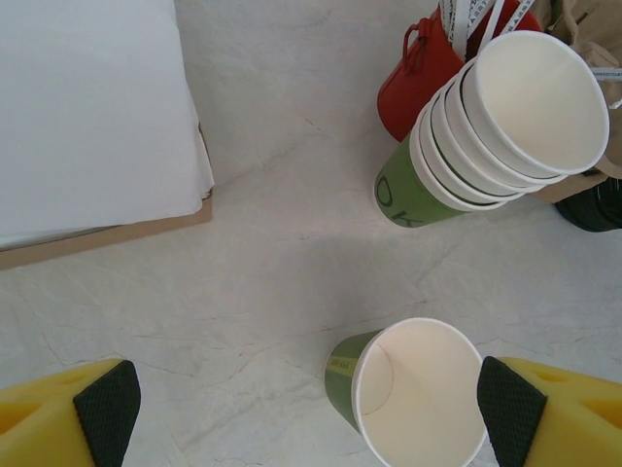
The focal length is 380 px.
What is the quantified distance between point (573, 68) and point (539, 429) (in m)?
0.24

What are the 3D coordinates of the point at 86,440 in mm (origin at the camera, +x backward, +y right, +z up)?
(-73, -42, -40)

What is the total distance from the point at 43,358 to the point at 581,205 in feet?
1.62

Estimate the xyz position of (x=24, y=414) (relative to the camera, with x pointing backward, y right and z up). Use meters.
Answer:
(-0.069, -0.051, -0.033)

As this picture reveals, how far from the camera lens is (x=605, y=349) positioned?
38.9 cm

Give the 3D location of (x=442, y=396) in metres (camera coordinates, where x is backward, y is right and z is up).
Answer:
(-0.257, 0.093, -0.109)

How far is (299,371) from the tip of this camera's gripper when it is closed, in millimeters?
230

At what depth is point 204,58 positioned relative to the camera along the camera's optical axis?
356 millimetres

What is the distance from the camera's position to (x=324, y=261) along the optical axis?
337 mm

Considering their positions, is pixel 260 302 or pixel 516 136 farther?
pixel 260 302

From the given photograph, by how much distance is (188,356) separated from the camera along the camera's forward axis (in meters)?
0.29

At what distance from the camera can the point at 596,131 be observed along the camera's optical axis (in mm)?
217

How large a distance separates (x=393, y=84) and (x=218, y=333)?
0.27 meters

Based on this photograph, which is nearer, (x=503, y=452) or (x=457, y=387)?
(x=503, y=452)

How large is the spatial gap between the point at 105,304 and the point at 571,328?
43.6 cm

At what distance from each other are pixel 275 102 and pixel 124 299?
0.718 ft

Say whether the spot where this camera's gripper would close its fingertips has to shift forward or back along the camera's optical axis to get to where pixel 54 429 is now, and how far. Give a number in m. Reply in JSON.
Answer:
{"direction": "back", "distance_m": 0.029}

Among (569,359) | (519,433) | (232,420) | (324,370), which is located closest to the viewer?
(519,433)

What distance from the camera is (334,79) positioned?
1.266 ft

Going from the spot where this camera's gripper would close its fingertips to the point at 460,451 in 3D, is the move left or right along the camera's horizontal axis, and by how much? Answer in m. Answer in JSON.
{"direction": "right", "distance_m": 0.089}

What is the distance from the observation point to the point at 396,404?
30.0 centimetres

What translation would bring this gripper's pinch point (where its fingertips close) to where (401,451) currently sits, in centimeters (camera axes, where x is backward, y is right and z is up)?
(-14.2, 5.9, -9.9)

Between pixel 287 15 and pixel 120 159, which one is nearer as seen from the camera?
pixel 120 159

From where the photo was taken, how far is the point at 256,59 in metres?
0.37

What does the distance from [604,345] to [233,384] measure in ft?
1.23

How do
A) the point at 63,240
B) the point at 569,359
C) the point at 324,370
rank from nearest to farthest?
the point at 63,240 → the point at 324,370 → the point at 569,359

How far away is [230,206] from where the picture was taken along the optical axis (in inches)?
12.93
